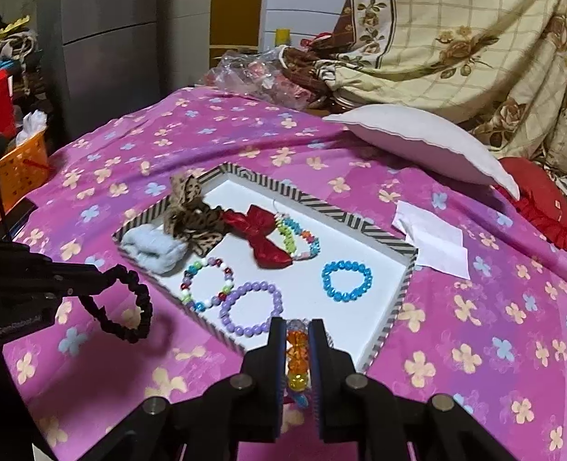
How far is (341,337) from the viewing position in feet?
0.897

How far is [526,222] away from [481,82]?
45.7 centimetres

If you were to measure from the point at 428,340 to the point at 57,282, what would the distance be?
1.163 feet

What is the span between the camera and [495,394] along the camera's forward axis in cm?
21.3

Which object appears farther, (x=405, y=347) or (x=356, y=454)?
(x=405, y=347)

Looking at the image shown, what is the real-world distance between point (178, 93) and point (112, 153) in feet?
1.223

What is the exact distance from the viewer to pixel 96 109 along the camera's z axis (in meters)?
1.086

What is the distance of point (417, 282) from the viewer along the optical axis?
334 mm

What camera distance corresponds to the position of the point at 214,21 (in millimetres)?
1171

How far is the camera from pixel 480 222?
1.449 feet

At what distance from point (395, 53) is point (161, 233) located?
3.146ft

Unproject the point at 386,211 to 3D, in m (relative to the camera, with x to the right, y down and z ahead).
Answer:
(0.172, -0.035, 0.448)

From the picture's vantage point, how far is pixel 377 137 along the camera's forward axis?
1.704ft

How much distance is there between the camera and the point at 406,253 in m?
0.341

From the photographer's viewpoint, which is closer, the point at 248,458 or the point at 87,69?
the point at 248,458

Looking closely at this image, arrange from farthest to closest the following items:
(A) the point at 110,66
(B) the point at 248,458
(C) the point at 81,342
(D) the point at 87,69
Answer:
1. (A) the point at 110,66
2. (D) the point at 87,69
3. (C) the point at 81,342
4. (B) the point at 248,458

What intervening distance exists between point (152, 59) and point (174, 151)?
113.0 centimetres

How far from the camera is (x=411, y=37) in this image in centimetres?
73.6

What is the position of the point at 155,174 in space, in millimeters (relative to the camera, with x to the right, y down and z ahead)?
(-239, -109, 478)

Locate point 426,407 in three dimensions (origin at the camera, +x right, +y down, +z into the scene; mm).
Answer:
(42, 51, 62)

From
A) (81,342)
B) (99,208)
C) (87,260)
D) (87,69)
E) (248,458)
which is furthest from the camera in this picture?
(87,69)

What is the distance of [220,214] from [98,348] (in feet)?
0.772
